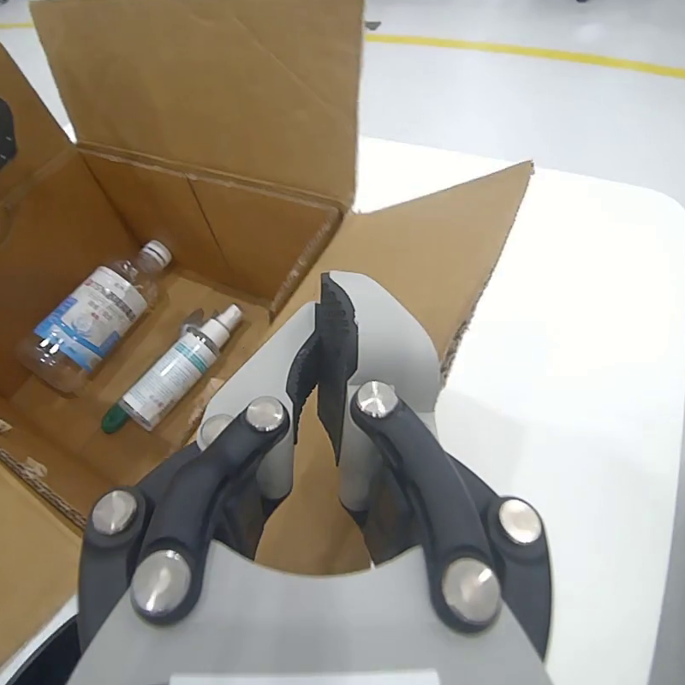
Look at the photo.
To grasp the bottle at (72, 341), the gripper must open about 6.3 cm.
